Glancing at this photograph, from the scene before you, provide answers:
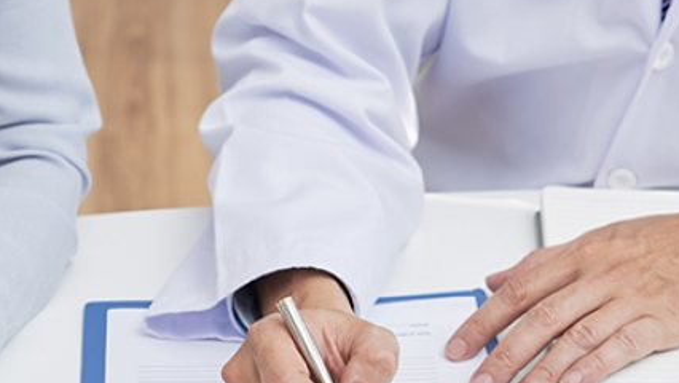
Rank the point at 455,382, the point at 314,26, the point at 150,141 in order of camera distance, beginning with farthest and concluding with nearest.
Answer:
the point at 150,141 > the point at 314,26 > the point at 455,382

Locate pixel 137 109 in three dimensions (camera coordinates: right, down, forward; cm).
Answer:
(-44, -18, 278)

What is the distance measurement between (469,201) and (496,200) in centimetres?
3

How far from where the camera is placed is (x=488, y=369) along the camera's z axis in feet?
2.93

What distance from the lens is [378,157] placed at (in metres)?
1.12

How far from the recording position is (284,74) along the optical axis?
1124mm

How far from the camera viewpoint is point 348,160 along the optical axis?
3.58ft

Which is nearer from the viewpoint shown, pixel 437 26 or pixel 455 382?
pixel 455 382

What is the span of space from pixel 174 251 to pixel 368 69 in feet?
0.83

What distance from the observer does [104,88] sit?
2.82 m

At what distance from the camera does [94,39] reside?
9.75ft

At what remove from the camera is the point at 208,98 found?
9.18ft

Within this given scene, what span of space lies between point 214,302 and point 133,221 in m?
0.22

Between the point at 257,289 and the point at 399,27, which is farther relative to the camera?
the point at 399,27

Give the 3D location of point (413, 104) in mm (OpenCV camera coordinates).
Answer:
(73, -85, 1255)

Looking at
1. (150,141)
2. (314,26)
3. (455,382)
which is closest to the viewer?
(455,382)

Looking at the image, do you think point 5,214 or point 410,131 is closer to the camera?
point 5,214

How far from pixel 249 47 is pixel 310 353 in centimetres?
43

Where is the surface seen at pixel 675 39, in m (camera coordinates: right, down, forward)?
(0.32, -0.15, 1.23)

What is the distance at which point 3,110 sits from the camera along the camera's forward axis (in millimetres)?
1136

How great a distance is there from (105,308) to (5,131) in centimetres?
23

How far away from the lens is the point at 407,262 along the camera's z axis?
3.53ft
